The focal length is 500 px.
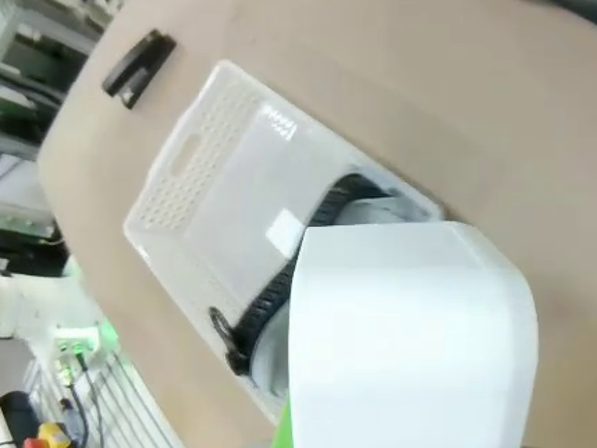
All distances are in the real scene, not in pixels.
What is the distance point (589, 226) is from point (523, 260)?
0.193ft

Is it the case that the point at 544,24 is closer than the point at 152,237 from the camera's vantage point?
Yes

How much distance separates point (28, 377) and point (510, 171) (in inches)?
44.25

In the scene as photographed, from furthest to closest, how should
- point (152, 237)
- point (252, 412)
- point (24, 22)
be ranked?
point (24, 22), point (152, 237), point (252, 412)

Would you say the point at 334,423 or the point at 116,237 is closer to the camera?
the point at 334,423

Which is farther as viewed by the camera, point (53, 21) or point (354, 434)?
point (53, 21)

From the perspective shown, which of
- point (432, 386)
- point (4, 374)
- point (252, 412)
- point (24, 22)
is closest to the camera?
point (432, 386)

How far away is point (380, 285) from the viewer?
0.282 ft

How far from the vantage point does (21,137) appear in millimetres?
2139

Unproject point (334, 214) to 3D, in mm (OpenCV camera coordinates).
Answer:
(25, -6, 354)

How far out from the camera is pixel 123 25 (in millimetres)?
787

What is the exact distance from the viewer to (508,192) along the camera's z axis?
378mm

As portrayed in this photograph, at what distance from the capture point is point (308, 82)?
519 mm

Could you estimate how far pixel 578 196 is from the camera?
0.344m

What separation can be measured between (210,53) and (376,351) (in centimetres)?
60.9

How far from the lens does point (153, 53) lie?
0.664 m

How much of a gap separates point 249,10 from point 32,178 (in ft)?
6.931

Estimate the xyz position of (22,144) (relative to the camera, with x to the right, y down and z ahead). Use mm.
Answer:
(-1310, -393, 2131)

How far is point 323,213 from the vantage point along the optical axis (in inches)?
14.01

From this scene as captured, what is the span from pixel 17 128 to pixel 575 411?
244.8 cm

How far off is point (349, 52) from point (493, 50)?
0.150m

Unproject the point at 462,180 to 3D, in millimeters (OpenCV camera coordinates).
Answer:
(136, -38, 402)

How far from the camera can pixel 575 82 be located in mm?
360
